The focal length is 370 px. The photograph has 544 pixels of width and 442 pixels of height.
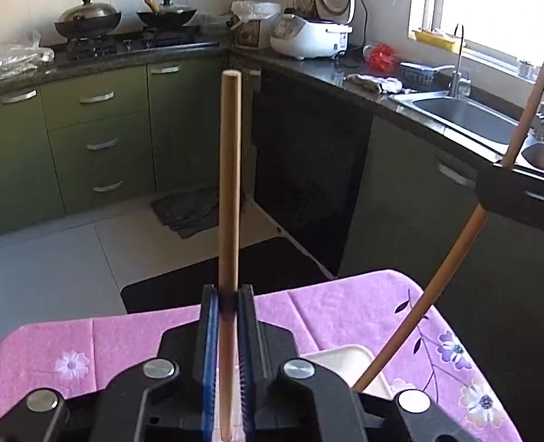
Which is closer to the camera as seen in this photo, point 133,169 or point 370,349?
point 370,349

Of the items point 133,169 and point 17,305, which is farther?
point 133,169

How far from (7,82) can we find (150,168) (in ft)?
2.654

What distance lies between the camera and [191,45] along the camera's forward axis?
154.9 cm

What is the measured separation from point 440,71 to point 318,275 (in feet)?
3.093

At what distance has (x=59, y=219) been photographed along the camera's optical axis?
1626 millimetres

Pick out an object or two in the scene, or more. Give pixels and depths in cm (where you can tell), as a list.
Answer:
- upright chopstick (229, 186)
- pink tablecloth (109, 349): 39.2 cm

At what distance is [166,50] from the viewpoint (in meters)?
1.453

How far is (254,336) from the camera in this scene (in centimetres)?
9.4

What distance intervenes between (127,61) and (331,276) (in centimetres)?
123.0

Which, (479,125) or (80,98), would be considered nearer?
(479,125)

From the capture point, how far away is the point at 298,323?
0.458m

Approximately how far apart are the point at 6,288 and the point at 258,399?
5.478 ft

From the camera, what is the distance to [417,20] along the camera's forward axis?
1.365 metres

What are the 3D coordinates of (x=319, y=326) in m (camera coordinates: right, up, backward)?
(0.062, -0.133, -0.456)

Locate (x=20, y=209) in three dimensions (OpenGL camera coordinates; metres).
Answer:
(-1.158, 0.044, -1.428)

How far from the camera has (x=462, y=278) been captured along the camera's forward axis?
91.2cm

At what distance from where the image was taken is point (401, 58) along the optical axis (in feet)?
4.738
